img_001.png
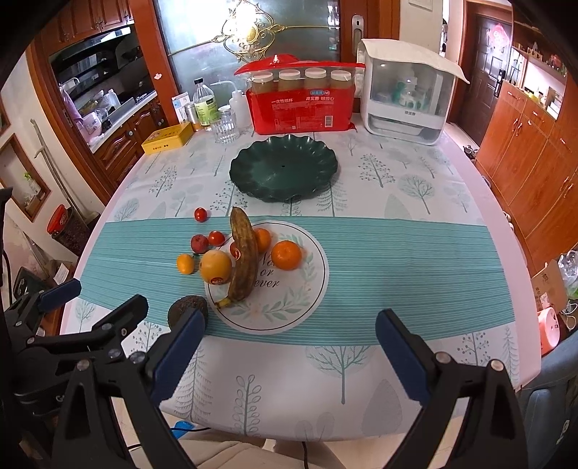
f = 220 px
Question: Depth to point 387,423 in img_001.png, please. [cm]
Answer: Roughly 21.0 centimeters

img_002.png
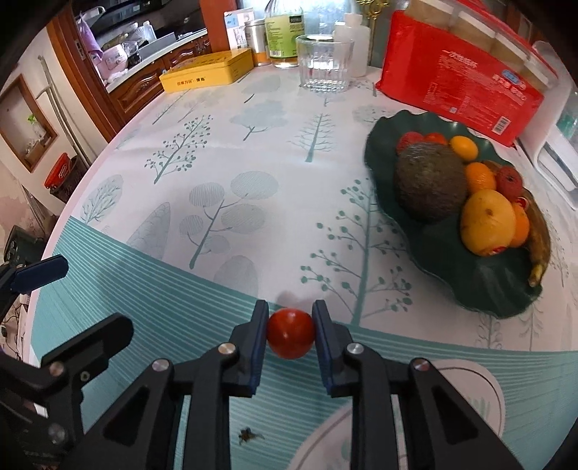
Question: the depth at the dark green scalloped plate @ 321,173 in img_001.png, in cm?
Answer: Roughly 45.5 centimeters

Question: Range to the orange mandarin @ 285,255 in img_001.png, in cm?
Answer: Roughly 33.0 centimeters

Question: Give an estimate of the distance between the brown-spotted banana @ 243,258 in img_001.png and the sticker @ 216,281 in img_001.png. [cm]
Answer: Roughly 6.0 centimeters

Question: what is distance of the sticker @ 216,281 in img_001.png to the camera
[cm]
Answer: Roughly 32.4 centimeters

